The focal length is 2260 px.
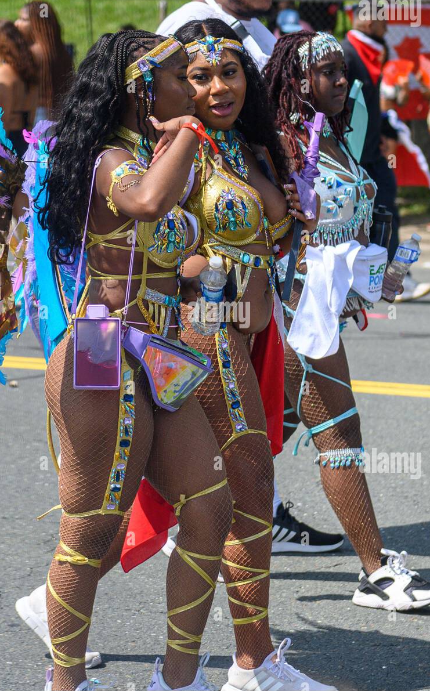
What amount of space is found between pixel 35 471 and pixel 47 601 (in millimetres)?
4985

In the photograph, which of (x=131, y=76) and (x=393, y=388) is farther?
(x=393, y=388)

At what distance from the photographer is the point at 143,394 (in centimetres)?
621

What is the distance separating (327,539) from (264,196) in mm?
2696

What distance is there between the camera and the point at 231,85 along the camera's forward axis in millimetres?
7049

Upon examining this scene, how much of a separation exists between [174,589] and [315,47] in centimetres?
277

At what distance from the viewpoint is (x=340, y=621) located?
8267 mm

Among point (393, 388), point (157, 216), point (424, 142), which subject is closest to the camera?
point (157, 216)

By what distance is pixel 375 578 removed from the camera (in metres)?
8.52

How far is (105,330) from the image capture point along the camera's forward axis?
6012 mm

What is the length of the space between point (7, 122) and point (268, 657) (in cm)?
1139

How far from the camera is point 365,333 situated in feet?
55.3

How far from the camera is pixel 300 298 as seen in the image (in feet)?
28.6

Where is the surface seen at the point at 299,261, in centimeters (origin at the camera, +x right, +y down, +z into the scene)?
(28, -28, 759)

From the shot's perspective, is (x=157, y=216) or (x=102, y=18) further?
(x=102, y=18)

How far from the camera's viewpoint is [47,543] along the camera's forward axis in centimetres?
953

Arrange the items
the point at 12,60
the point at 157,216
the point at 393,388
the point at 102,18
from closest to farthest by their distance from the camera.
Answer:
1. the point at 157,216
2. the point at 393,388
3. the point at 12,60
4. the point at 102,18

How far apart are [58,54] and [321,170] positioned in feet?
35.8

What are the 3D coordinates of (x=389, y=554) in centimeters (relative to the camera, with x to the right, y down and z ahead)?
(66, 80, 863)

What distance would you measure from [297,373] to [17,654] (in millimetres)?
1778

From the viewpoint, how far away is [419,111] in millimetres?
26192

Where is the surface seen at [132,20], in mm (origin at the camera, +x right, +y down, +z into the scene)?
(-1398, -5476, 38083)

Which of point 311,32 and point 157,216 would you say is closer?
point 157,216
